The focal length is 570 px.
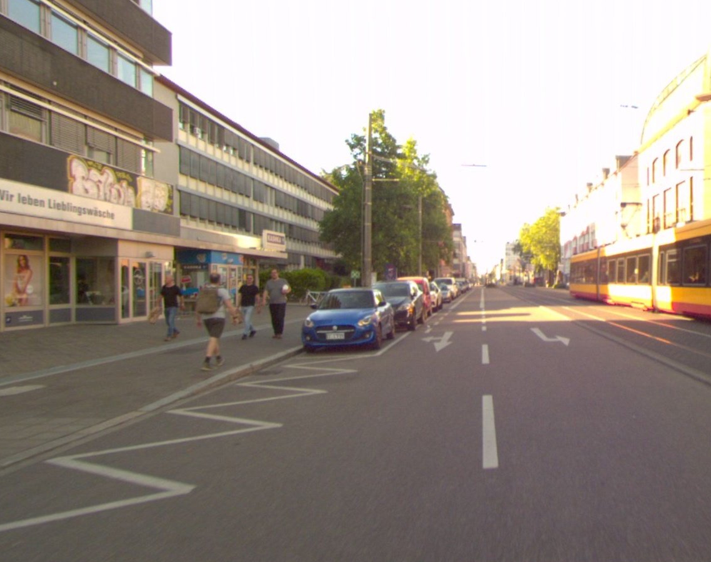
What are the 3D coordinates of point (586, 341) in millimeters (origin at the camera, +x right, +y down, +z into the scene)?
(5790, 1550, 13315)

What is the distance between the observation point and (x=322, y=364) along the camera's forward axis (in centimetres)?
1284

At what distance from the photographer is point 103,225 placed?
20593 mm

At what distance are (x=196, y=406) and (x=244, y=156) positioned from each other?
51.1 meters

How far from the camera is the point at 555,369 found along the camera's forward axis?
978 cm

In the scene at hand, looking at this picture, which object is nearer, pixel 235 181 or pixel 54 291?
pixel 54 291

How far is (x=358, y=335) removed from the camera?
43.9 ft

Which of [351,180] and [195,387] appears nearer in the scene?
[195,387]

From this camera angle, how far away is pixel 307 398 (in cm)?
917

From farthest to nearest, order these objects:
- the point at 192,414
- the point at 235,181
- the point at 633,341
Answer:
the point at 235,181, the point at 633,341, the point at 192,414

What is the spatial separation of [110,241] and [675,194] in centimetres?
4497

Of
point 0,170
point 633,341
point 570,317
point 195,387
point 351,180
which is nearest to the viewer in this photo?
point 195,387

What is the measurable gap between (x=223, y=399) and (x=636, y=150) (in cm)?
6039

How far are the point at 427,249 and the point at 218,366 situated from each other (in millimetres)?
49761

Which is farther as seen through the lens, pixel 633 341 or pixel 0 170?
pixel 0 170

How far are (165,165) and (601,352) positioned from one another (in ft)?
130

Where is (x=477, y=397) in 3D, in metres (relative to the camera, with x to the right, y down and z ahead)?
(1.76, 1.67, 7.96)

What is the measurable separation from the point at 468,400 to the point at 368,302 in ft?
25.7

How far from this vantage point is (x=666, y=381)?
25.7 feet

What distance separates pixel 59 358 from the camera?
14.5 meters

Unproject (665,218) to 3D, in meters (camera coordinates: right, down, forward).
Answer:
(30.12, -6.21, 49.83)

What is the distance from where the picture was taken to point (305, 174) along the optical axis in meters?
75.4

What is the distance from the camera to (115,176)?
2220 cm
